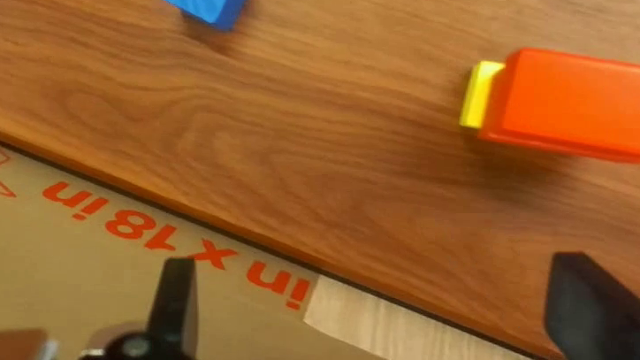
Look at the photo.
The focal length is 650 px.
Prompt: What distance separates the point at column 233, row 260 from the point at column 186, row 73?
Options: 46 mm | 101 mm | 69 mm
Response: 101 mm

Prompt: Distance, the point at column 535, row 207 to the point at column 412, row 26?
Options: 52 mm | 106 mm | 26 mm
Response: 106 mm

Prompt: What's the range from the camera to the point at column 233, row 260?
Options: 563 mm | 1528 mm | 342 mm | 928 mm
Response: 342 mm

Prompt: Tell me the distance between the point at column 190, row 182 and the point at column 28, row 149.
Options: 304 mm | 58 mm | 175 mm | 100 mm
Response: 100 mm

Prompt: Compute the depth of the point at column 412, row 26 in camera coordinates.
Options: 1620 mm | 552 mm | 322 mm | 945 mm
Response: 322 mm

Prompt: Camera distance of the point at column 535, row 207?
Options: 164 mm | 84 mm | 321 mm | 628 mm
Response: 321 mm

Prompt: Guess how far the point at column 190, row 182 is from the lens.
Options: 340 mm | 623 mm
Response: 340 mm

